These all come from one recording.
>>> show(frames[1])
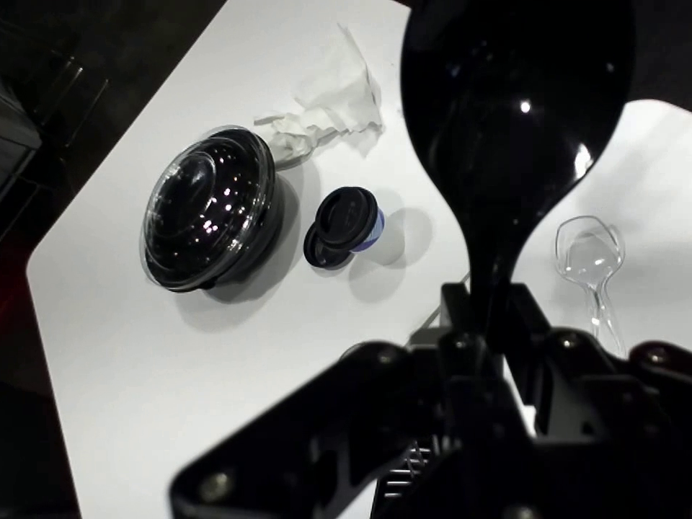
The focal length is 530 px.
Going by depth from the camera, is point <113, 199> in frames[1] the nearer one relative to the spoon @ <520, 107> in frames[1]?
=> Nope.
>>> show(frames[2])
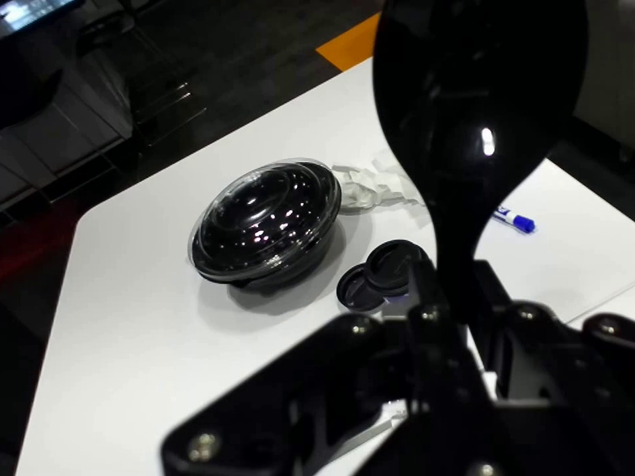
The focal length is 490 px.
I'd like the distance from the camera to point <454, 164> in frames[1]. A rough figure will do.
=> Approximately 15 centimetres.
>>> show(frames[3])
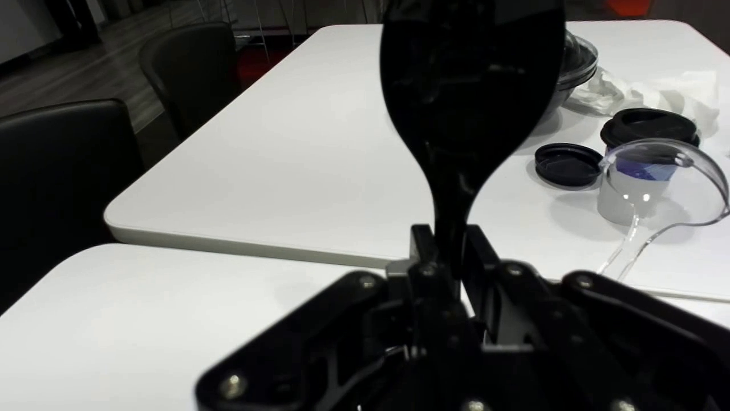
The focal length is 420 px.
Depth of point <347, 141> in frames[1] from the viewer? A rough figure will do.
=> Approximately 79 centimetres.
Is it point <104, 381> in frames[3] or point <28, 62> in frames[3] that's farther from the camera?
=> Point <28, 62> in frames[3].
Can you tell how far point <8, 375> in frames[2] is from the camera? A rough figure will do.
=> Approximately 102 centimetres.
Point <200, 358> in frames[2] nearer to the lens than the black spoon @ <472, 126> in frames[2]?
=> Nope.
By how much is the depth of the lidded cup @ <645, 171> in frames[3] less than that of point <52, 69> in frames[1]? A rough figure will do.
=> 343 centimetres.
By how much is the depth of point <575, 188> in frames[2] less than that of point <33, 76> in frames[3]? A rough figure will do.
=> 269 centimetres.
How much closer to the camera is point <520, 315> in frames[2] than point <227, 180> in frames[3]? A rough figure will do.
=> 45 centimetres.
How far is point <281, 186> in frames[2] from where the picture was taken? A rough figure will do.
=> Approximately 76 centimetres.
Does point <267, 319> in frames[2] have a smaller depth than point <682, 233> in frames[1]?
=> Nope.
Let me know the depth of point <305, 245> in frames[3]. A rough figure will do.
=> Approximately 45 centimetres.
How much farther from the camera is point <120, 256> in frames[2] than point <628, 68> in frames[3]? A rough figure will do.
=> 28 centimetres.
